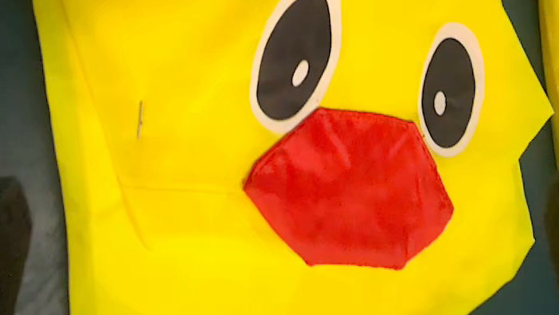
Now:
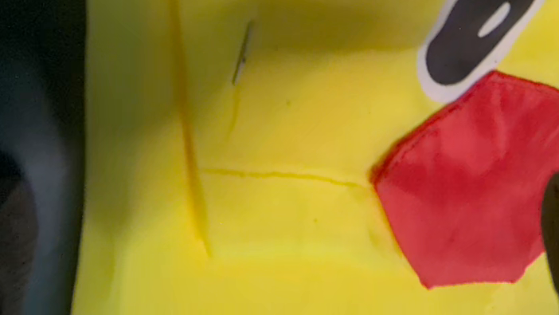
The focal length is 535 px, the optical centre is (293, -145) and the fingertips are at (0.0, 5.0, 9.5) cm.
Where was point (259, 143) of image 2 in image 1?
[160, 170]
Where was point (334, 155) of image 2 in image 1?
[213, 175]
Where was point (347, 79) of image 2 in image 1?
[208, 125]
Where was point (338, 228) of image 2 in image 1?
[229, 223]
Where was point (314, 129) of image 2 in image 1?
[194, 159]
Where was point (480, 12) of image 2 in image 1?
[286, 69]
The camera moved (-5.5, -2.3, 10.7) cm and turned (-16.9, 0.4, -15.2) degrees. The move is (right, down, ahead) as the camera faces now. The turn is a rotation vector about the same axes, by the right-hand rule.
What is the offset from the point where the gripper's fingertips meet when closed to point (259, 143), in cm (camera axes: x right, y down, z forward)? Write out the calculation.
Match in image 1: (160, 170)
Lens distortion: small
With the camera's turn undone = (160, 170) rotated by (16.9, -0.4, 15.2) degrees = (120, -53)
Disparity in y = -53 − 143 = -196 px
Pixels from centre = -53 − (-145) = 92 px
Depth = (focal length × move down − pixels from centre × move ahead) ÷ disparity = (535 × (-2.3) − 92 × 10.7) ÷ (-196) = (-1230.5 − 984.4) ÷ (-196) = -2214.9 ÷ (-196) = 11.3 cm
Right of the camera ≈ -0.7 cm
Down from the camera ≈ 5.7 cm
From the fingertips = (right, down, depth) − fingertips = (-0.7, 5.7, 11.3) − (0.0, 5.0, 9.5) = (-0.7, 0.7, 1.8) cm
Is that point where the fingertips would close? maybe
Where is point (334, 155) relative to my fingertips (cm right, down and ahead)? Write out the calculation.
Match in image 1: (213, 175)
Lens distortion: small
With the camera's turn undone = (213, 175) rotated by (16.9, -0.4, 15.2) degrees = (165, -38)
Disparity in y = -38 − 155 = -193 px
Pixels from centre = -38 − (-145) = 107 px
Depth = (focal length × move down − pixels from centre × move ahead) ÷ disparity = (535 × (-2.3) − 107 × 10.7) ÷ (-193) = (-1230.5 − 1144.9) ÷ (-193) = -2375.4 ÷ (-193) = 12.3 cm
Right of the camera ≈ 1.0 cm
Down from the camera ≈ 6.4 cm
From the fingertips = (right, down, depth) − fingertips = (1.0, 6.4, 12.3) − (0.0, 5.0, 9.5) = (1.0, 1.4, 2.8) cm
Is that point where the fingertips would close? no
